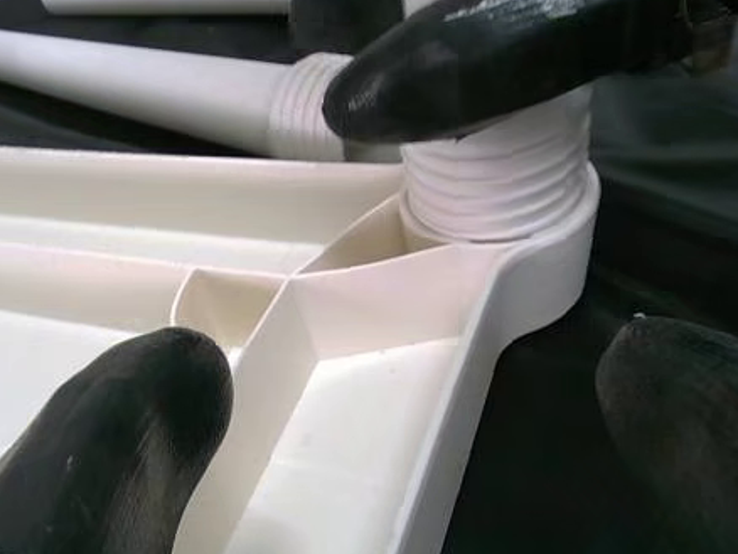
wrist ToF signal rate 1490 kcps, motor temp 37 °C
Please verify whether the lens is less than 30 cm from point (590, 10). True or false?
True
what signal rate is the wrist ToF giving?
The wrist ToF signal rate is 1490 kcps.
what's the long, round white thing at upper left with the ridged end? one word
Tube
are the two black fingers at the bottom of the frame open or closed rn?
They're open, with a wide gap between them.
Tell me how far into the scene the threaded leg at (494, 167) sits, measured from the camera. Tell me briefly.
15.5 cm or so.
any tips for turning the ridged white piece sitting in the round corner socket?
Keep it square to the socket and turn it gently so the threads don't cross.
